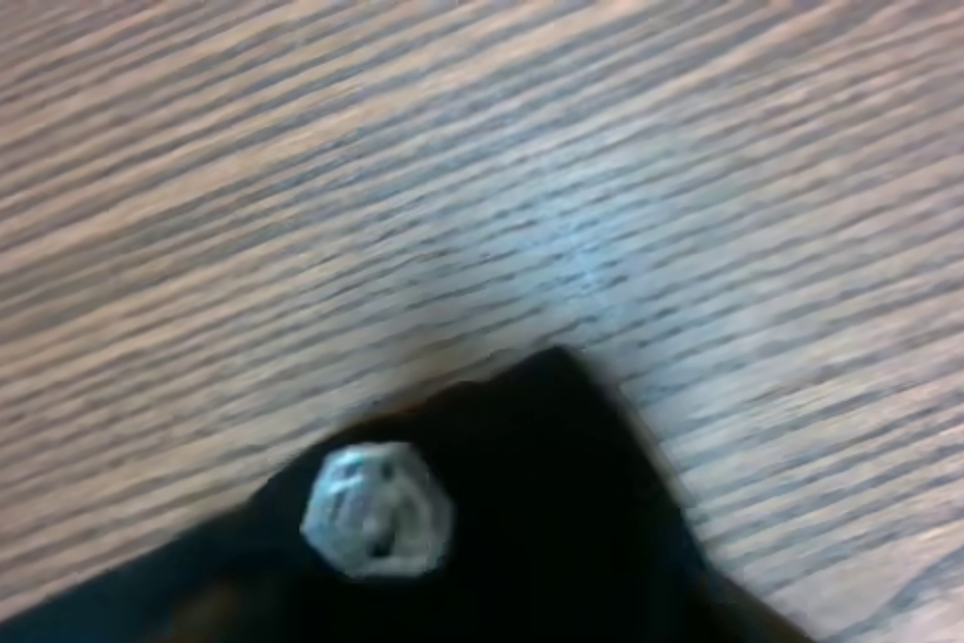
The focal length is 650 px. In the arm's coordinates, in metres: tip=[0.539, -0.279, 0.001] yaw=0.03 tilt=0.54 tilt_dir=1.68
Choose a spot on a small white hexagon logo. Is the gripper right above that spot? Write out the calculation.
Small white hexagon logo: at (375, 511)
Where the gripper would land: (487, 580)
Offset right in the image ≈ -0.018 m
Offset up in the image ≈ 0.011 m
Image right, in the arm's axes = (cos(yaw), sin(yaw)) = (cos(0.03), sin(0.03)) = (1.000, 0.030)
Image up, in the arm's axes = (-sin(yaw), cos(yaw)) = (-0.030, 1.000)
Move = offset right × image right + offset up × image up = -0.018 × (1.000, 0.030) + 0.011 × (-0.030, 1.000) = (-0.018, 0.010) m
Target = tip + move = (0.539, -0.279) + (-0.018, 0.010) = (0.521, -0.269) m
Length of the move = √((-0.018)² + 0.010²) = 0.021 m
Lined up (within 0.02 m)? 0.021 ≥ 0.02, so no
